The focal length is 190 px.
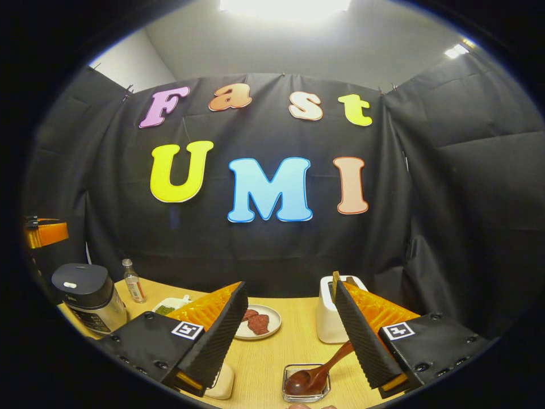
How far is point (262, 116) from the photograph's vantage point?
81.2 centimetres

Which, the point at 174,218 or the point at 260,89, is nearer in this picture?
the point at 174,218

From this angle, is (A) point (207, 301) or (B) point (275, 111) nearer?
(A) point (207, 301)

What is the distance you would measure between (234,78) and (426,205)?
1.315 metres

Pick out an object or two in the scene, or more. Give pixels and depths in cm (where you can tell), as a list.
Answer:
- small glass dish (305, 386)
- closed rice cooker (87, 295)
- wooden table (292, 341): 35.6 cm
- white chopstick holder (328, 318): 31.9 cm

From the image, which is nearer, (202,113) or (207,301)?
(207,301)

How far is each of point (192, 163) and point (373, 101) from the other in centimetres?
121.5

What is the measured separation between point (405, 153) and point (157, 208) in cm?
133.8

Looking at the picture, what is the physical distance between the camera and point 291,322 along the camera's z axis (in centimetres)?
45.7

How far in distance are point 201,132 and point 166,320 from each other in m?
0.878

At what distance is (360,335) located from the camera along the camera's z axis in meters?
0.065

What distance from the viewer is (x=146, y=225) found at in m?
0.709

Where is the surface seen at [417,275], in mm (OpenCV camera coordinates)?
(673, 384, 596)

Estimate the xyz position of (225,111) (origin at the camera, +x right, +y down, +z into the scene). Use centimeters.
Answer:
(-24.9, -52.1, 78.2)

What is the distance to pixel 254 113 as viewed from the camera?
80.6 cm

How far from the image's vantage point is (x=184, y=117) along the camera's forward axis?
2.483ft

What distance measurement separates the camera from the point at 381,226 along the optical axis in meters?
0.781

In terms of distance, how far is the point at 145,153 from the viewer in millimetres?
724
